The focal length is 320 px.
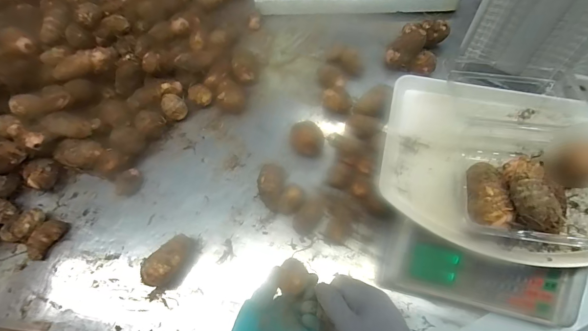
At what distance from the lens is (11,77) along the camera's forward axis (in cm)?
59.7

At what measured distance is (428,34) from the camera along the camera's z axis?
61.7 cm

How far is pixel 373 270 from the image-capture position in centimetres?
48.3

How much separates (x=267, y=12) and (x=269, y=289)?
0.597 m

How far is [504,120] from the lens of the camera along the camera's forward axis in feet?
1.425

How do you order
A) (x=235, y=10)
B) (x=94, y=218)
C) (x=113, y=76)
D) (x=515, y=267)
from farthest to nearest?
1. (x=235, y=10)
2. (x=113, y=76)
3. (x=94, y=218)
4. (x=515, y=267)

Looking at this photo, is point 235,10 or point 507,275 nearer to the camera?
point 507,275

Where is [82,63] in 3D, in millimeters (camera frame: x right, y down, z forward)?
(-393, -190, 600)

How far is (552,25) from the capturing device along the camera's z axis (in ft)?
1.474

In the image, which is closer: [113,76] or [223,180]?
[223,180]

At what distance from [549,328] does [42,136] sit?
0.836m

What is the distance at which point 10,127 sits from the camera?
577 millimetres

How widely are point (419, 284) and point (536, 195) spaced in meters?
0.190

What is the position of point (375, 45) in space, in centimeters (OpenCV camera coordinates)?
(17.6, -25.7, 67.3)

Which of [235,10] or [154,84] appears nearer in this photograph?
[154,84]

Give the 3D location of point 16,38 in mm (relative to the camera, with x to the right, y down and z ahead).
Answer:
(-482, -220, 564)

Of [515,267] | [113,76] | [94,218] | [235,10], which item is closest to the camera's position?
[515,267]

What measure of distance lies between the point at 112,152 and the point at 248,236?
0.959 ft

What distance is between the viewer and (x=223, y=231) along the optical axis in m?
0.529

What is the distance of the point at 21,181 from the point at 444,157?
2.385ft

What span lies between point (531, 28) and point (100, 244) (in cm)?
76.9

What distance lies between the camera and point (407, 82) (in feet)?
1.484

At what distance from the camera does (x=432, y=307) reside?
0.456 metres
